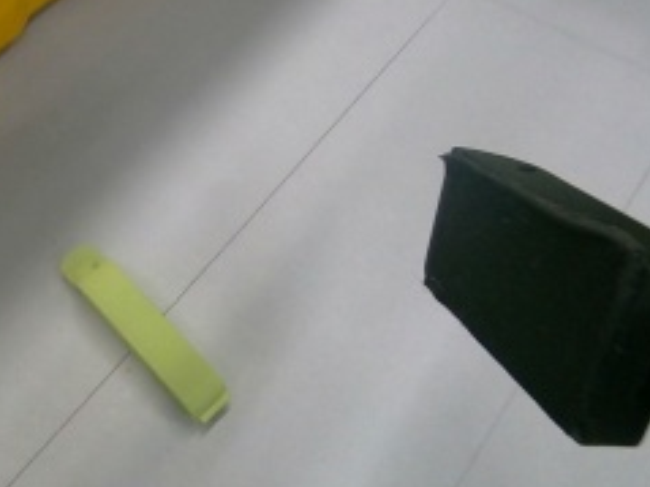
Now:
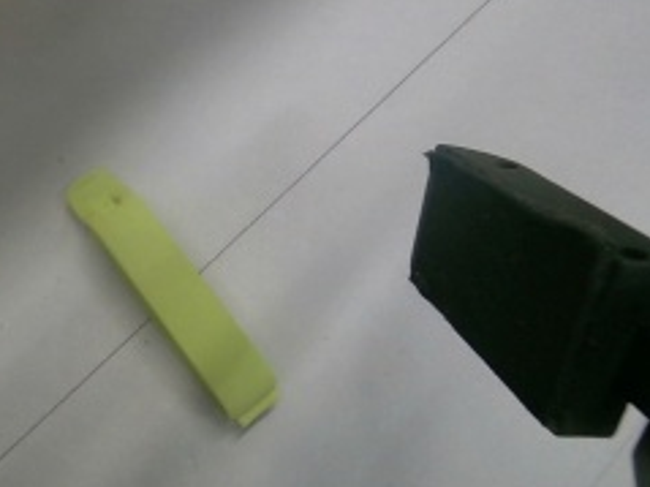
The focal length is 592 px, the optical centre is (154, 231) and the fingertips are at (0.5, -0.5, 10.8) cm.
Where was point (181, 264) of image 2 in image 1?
[146, 307]
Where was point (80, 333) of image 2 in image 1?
[77, 368]
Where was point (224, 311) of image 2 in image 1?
[181, 337]
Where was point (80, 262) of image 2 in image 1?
[73, 314]
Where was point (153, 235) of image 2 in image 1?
[126, 289]
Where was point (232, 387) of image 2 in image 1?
[192, 394]
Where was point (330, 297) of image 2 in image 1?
[267, 322]
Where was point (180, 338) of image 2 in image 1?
[150, 361]
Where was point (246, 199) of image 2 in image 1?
[195, 256]
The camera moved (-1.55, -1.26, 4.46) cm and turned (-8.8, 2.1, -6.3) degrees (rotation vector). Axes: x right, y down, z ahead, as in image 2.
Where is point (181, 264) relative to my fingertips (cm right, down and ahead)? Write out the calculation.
Match in image 1: (146, 307)
Lens distortion: small
Corrected for the turn = (146, 307) rotated by (8.8, -2.1, 6.3) degrees = (121, 213)
Disparity in x = 121 - 181 = -60 px
Pixels from centre = 121 - 154 = -33 px
Depth = (focal length * move right - pixels from centre * move ahead) / disparity = (592 * (-1.55) - (-33) * 4.46) / (-60) = (-917.6 - (-147.18)) / (-60) = -770.42 / (-60) = 12.8 cm
Right of the camera = (x - centre x) * depth / focal length = (181 - 154) * 12.8 / 592 = 0.6 cm
Down from the camera = (y - centre y) * depth / focal length = (264 - 231) * 12.8 / 592 = 0.7 cm
From the fingertips = (right, down, depth) - fingertips = (0.6, 0.7, 12.8) - (0.5, -0.5, 10.8) = (0.1, 1.2, 2.0) cm
Between the fingers? no
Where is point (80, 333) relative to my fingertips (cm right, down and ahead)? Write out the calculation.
Match in image 1: (77, 368)
Lens distortion: small
Corrected for the turn = (77, 368) rotated by (8.8, -2.1, 6.3) degrees = (47, 265)
Disparity in y = 265 - 333 = -68 px
Pixels from centre = 265 - 231 = 34 px
Depth = (focal length * move down - pixels from centre * move ahead) / disparity = (592 * (-1.26) - 34 * 4.46) / (-68) = (-745.92 - 151.64) / (-68) = -897.56 / (-68) = 13.2 cm
Right of the camera = (x - centre x) * depth / focal length = (80 - 154) * 13.2 / 592 = -1.6 cm
Down from the camera = (y - centre y) * depth / focal length = (333 - 231) * 13.2 / 592 = 2.3 cm
From the fingertips = (right, down, depth) - fingertips = (-1.6, 2.3, 13.2) - (0.5, -0.5, 10.8) = (-2.1, 2.8, 2.4) cm
Between the fingers? no
